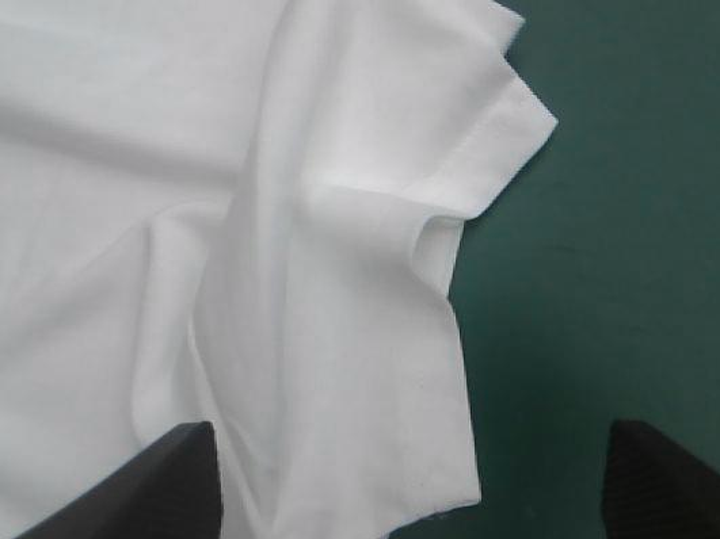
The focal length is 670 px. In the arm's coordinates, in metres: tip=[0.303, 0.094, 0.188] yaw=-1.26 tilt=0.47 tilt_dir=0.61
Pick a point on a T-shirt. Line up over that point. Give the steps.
T-shirt: pixel (225, 192)
Where the gripper would land: (448, 413)
Offset right in the image ≈ -0.081 m
Offset up in the image ≈ 0.077 m
Image right, in the arm's axes = (cos(yaw), sin(yaw)) = (cos(-1.26), sin(-1.26)) = (0.306, -0.952)
Image up, in the arm's axes = (-sin(yaw), cos(yaw)) = (0.952, 0.306)
Move = offset right * image right + offset up * image up = -0.081 * (0.306, -0.952) + 0.077 * (0.952, 0.306) = (0.049, 0.101) m
New position = tip + move = (0.303, 0.094) + (0.049, 0.101) = (0.352, 0.195) m
Length of the move = sqrt(0.049^2 + 0.101^2) = 0.112 m
Lined up already (within 0.02 m)? 0.112 >= 0.02, so no
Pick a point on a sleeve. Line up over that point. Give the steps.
Sleeve: pixel (396, 125)
Where the gripper would land: (448, 413)
Offset right in the image ≈ -0.019 m
Offset up in the image ≈ 0.098 m
Image right, in the arm's axes = (cos(yaw), sin(yaw)) = (cos(-1.26), sin(-1.26)) = (0.306, -0.952)
Image up, in the arm's axes = (-sin(yaw), cos(yaw)) = (0.952, 0.306)
Move = offset right * image right + offset up * image up = -0.019 * (0.306, -0.952) + 0.098 * (0.952, 0.306) = (0.087, 0.048) m
New position = tip + move = (0.303, 0.094) + (0.087, 0.048) = (0.390, 0.142) m
Length of the move = sqrt(0.087^2 + 0.048^2) = 0.099 m
Lined up already (within 0.02 m)? 0.099 >= 0.02, so no
